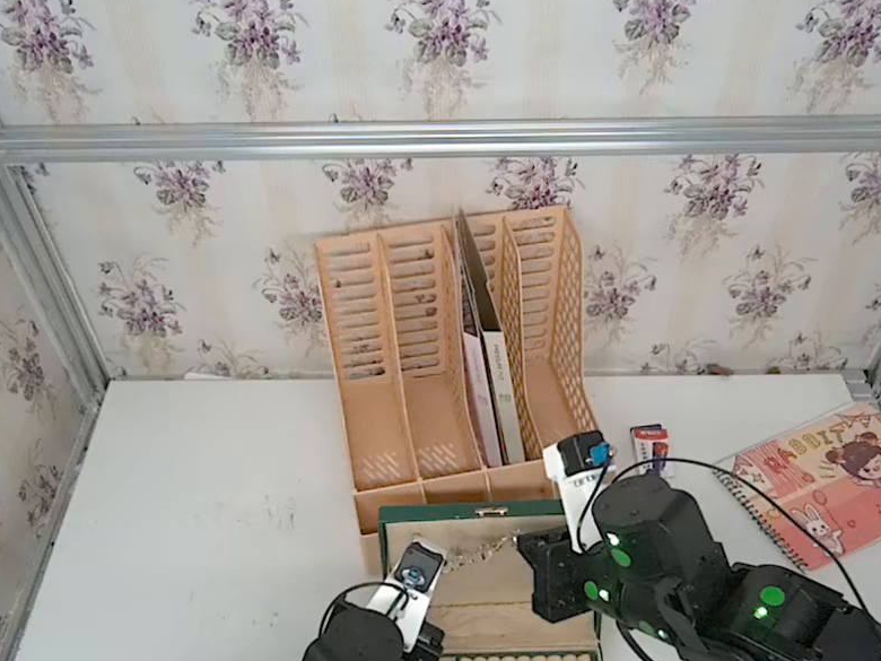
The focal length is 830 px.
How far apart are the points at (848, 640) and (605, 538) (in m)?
0.16
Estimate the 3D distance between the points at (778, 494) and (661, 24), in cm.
59.3
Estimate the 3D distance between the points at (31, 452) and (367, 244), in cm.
53.2
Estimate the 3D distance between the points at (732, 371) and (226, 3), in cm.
83.2
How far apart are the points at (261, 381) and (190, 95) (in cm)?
43.4
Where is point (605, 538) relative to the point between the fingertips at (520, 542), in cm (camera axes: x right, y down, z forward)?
4.5, -2.4, -19.1
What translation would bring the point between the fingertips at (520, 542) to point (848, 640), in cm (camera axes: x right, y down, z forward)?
18.6, 3.4, -24.4
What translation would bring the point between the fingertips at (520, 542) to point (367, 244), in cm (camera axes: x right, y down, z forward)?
-17.1, -34.1, 27.2
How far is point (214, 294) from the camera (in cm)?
116.2
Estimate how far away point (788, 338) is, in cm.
124.1
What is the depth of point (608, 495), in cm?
58.0
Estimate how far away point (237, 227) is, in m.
1.09
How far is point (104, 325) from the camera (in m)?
1.20
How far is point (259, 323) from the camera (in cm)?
119.4
